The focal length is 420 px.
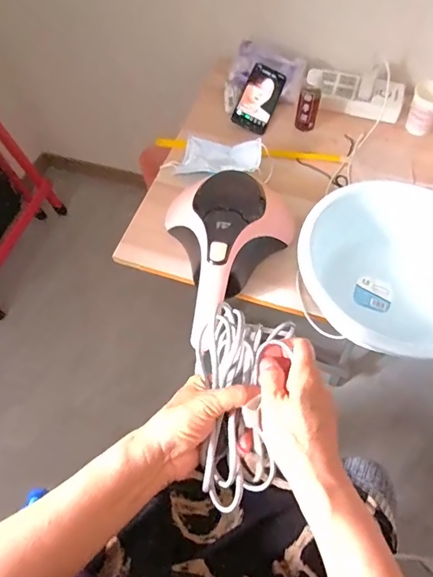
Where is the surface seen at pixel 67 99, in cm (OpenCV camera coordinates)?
(-49.3, -62.5, 138.3)

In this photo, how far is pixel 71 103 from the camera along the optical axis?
139.2 cm

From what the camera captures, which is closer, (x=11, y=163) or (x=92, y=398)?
(x=92, y=398)

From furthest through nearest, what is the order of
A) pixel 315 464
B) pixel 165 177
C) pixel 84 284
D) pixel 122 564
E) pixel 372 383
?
pixel 84 284
pixel 372 383
pixel 165 177
pixel 122 564
pixel 315 464

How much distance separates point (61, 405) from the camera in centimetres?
118.0

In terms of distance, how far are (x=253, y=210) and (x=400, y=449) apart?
853 mm

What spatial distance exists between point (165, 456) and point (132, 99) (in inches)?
52.97

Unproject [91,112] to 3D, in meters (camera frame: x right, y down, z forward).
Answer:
(-0.426, -0.601, 1.427)

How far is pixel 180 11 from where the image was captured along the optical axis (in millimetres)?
1253

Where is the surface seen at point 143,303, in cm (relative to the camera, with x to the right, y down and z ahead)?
(-22.5, 4.6, 128.4)

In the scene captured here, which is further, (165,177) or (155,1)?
(155,1)

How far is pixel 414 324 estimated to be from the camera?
0.647 metres

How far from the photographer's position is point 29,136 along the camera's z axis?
55.09 inches

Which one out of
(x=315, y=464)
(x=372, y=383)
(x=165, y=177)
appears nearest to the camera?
(x=315, y=464)

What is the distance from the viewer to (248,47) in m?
0.913

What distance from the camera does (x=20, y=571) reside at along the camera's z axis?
0.297 metres

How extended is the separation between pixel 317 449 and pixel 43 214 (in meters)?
1.396

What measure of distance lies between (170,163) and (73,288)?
0.659m

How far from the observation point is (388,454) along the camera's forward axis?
1.122 metres

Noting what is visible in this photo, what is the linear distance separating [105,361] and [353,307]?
0.789 metres

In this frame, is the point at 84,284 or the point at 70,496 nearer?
the point at 70,496

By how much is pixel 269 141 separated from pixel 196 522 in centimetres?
70.7

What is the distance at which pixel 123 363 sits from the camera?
1.229 metres
